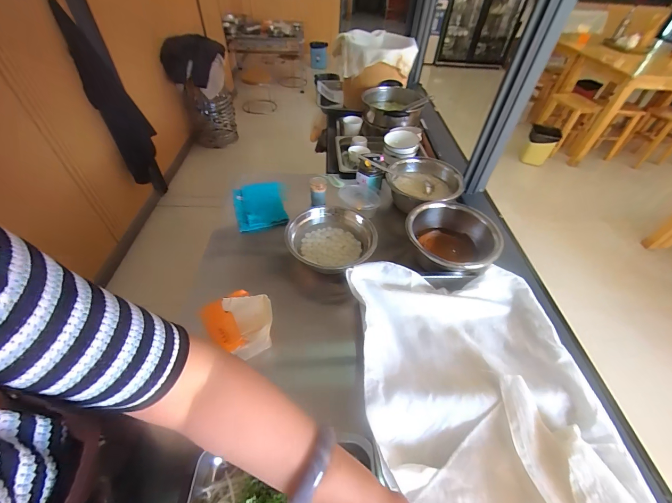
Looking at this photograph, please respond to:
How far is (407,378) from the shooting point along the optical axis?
516mm

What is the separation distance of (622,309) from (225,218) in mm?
2819

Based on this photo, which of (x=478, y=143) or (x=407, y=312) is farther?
(x=478, y=143)

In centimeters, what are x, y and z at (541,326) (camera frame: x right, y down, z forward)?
(40.2, 14.7, 59.1)

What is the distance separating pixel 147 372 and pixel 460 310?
1.827 feet

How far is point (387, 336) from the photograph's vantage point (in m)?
0.571

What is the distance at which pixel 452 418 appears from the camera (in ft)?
1.560

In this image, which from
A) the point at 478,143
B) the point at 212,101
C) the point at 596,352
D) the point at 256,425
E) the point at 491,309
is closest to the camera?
the point at 256,425

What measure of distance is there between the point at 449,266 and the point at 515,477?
0.377 m

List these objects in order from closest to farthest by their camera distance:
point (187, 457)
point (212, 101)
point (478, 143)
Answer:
1. point (187, 457)
2. point (478, 143)
3. point (212, 101)

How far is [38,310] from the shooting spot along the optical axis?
182mm

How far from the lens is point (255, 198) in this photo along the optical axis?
2.933ft

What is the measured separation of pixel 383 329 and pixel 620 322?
2.304 meters

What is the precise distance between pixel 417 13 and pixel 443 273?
4.894 feet

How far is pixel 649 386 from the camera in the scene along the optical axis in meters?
1.703

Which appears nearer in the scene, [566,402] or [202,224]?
[566,402]

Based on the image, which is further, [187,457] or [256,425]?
[187,457]

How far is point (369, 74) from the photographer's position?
1.273m

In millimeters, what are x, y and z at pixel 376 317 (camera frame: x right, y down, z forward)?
(77, 126, 579)

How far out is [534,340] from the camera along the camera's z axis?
0.571 metres

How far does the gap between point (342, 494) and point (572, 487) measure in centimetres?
35.9

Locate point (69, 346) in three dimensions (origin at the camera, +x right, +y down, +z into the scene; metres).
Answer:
(-0.173, 0.062, 0.196)

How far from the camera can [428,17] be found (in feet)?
4.947
